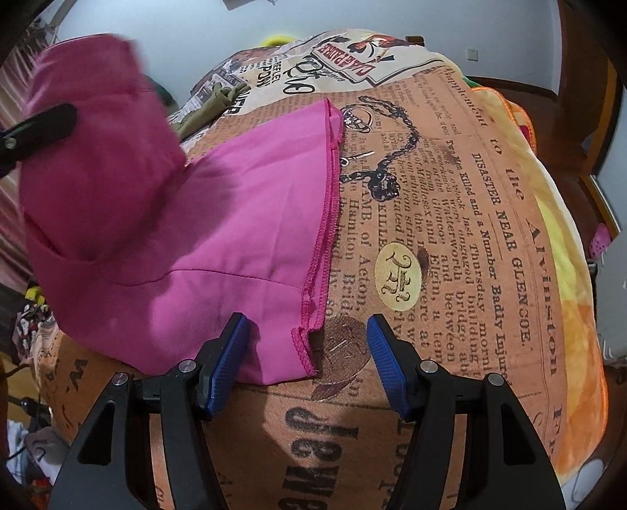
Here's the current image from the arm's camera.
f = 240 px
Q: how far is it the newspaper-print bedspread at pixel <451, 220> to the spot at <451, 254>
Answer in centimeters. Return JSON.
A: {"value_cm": 3.0}
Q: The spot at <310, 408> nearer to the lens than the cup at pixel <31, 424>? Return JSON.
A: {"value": null}
